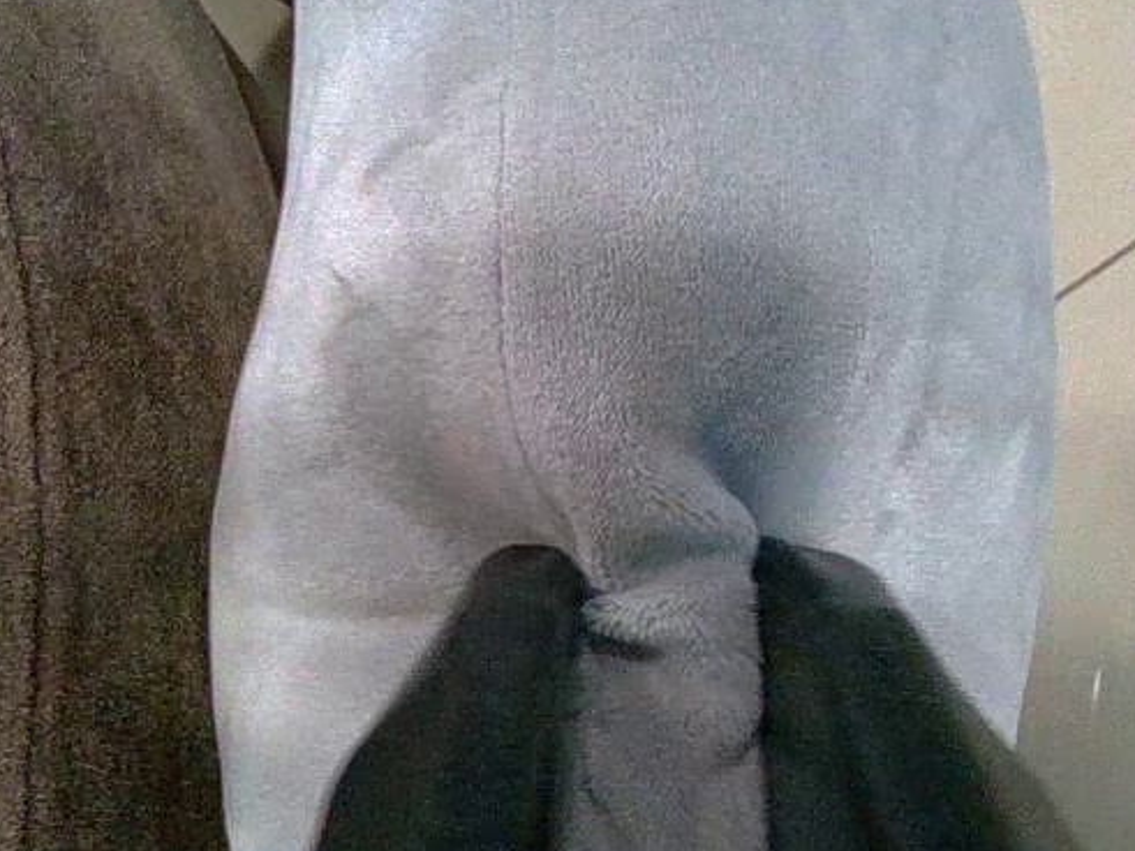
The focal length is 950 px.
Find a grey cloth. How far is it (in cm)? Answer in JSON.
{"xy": [662, 262], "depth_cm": 8.8}
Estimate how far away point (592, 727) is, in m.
0.084
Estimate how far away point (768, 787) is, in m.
0.072
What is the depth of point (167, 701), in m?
0.137
